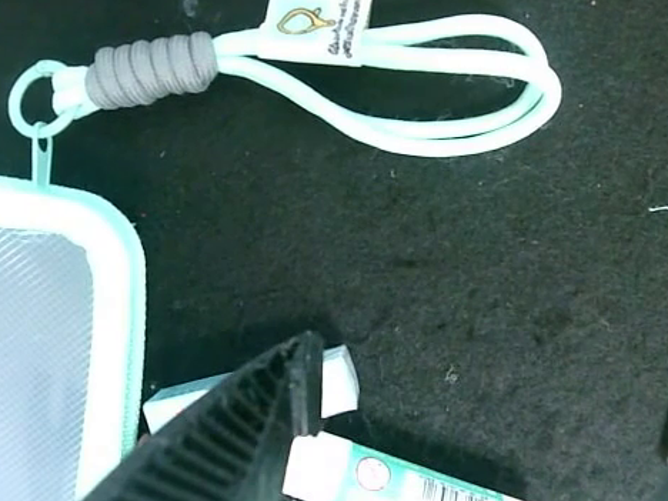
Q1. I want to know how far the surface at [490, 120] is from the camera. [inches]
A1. Estimated at 7.3 inches.

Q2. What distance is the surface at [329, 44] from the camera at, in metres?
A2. Close to 0.179 metres.

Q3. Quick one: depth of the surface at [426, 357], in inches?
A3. That's 7.8 inches.

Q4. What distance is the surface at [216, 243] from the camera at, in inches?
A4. About 7.9 inches.

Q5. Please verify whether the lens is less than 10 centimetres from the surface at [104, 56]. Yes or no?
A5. No

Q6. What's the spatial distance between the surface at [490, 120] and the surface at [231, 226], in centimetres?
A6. It comes to 8.3 centimetres.

